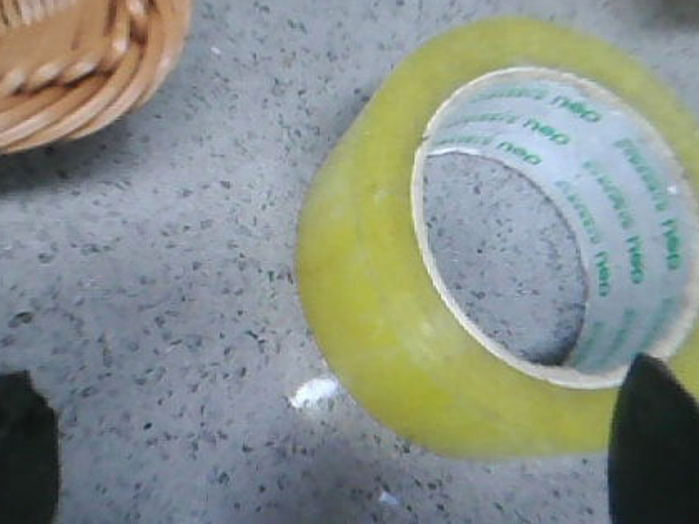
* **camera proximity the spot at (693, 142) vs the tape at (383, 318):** the tape at (383, 318)
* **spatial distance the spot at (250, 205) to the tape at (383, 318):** 65mm
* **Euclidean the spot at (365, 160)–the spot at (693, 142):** 98mm
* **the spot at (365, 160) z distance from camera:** 183mm
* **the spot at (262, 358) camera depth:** 213mm
